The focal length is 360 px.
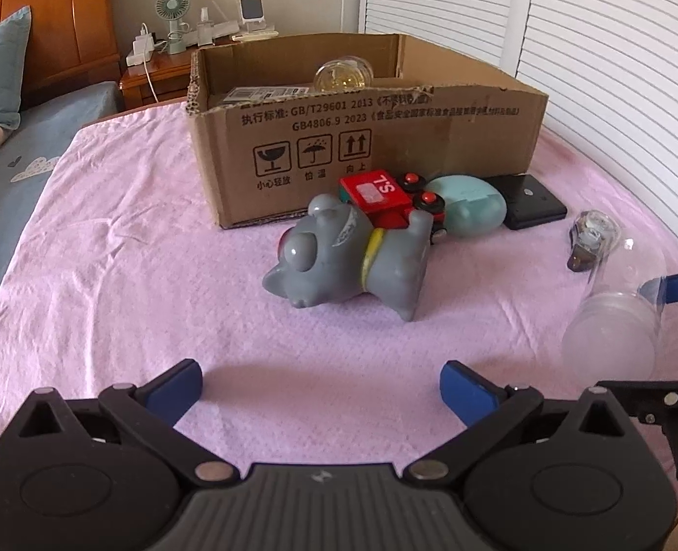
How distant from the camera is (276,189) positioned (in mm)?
201

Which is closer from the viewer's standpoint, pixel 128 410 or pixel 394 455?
pixel 128 410

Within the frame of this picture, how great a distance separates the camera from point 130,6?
2.527ft

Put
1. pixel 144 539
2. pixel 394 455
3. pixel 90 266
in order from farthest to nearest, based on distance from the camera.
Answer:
pixel 90 266 → pixel 394 455 → pixel 144 539

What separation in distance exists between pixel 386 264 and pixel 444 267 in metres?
0.059

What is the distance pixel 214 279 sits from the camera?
185 millimetres

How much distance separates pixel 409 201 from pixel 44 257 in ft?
0.796

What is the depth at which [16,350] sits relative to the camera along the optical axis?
0.141 meters

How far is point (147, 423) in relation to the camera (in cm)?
7.3

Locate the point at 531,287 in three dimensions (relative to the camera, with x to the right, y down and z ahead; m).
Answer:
(0.112, 0.007, 0.192)

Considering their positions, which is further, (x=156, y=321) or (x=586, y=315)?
(x=156, y=321)

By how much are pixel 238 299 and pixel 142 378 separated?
0.204ft

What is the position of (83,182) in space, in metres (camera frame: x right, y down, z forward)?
(-0.222, -0.083, 0.254)

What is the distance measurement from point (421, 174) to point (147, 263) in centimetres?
18.1

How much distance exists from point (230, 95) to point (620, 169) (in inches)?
22.46

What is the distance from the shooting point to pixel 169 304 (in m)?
0.172

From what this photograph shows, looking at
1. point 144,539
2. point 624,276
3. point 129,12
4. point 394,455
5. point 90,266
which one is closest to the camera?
point 144,539

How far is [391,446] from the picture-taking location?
0.130 meters

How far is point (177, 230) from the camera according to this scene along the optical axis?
0.211m

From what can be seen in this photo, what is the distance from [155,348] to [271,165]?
112 millimetres

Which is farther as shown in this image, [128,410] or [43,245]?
[43,245]

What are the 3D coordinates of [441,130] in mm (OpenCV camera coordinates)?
(66, -91, 211)

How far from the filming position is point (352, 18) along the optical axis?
1.100 m
